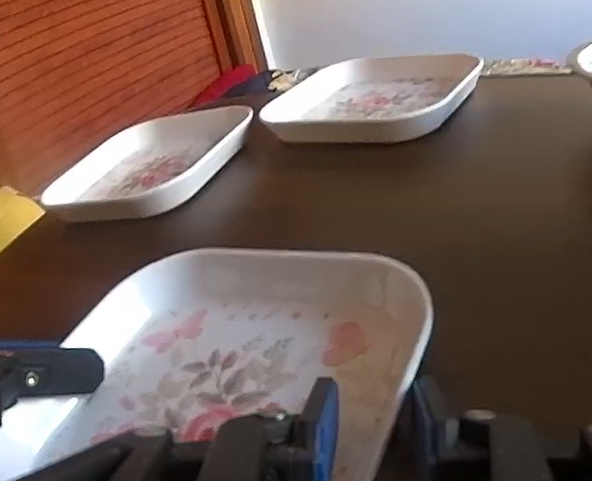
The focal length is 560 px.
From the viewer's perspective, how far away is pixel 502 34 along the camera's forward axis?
6.274ft

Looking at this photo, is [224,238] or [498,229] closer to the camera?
[498,229]

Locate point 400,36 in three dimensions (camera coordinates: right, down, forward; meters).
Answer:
(0.395, -0.813, 2.104)

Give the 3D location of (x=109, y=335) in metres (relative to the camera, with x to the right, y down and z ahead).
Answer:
(-0.068, 0.033, 0.193)

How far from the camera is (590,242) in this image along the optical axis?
0.673 feet

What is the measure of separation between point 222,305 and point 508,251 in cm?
11.5

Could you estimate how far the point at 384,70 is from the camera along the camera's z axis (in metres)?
0.460

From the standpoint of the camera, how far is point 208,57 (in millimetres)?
1317

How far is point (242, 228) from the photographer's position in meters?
0.295

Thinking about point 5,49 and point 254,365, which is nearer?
point 254,365

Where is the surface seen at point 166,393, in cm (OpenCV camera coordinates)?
(-4.2, 4.8, 17.2)

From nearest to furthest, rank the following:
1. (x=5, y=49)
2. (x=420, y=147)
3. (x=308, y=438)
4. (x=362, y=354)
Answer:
(x=308, y=438), (x=362, y=354), (x=420, y=147), (x=5, y=49)

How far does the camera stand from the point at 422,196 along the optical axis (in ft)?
0.895

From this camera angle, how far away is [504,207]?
24.5cm

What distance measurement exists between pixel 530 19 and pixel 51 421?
82.65 inches

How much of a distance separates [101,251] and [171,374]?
16.5 centimetres

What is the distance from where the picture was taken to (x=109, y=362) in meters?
0.189

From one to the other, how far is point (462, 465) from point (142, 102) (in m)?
1.159

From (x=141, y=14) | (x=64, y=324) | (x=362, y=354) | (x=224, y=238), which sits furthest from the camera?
(x=141, y=14)

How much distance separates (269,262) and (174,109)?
1.114 m

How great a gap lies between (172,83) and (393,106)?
92.2 centimetres

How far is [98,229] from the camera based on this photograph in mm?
354

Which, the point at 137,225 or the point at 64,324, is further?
the point at 137,225
